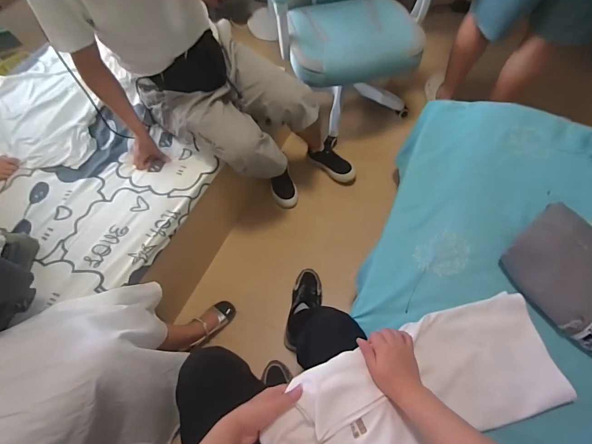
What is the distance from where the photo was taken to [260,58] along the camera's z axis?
123.7 cm

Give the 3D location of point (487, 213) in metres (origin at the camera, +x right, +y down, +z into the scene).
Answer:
(0.544, -0.023, 0.971)

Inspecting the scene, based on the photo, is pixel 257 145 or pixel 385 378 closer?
pixel 385 378

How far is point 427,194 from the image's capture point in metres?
1.034

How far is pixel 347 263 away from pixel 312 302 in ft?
0.777

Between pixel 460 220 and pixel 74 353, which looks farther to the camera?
pixel 460 220

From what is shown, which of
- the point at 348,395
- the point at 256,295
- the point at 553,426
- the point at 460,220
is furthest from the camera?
the point at 256,295

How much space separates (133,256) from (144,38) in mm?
612

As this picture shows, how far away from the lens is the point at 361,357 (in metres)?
0.659

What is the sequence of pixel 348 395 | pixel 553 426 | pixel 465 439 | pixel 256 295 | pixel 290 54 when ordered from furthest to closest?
1. pixel 290 54
2. pixel 256 295
3. pixel 553 426
4. pixel 348 395
5. pixel 465 439

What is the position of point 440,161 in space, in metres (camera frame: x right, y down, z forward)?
(0.461, -0.190, 1.108)

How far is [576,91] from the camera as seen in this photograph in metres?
1.467

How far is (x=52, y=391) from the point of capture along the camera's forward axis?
0.729 m

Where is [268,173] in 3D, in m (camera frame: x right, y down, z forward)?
(-0.086, -0.158, 1.175)

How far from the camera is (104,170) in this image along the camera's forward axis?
4.021ft

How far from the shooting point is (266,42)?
2.434 meters

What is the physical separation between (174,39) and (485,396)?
3.961ft

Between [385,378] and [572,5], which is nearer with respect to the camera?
[385,378]

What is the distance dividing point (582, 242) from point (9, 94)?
2.028 m

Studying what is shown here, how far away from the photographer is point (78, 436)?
2.494ft

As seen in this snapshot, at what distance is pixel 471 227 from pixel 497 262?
11.9 centimetres

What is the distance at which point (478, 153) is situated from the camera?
1.118m

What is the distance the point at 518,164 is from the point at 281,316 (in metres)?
0.940
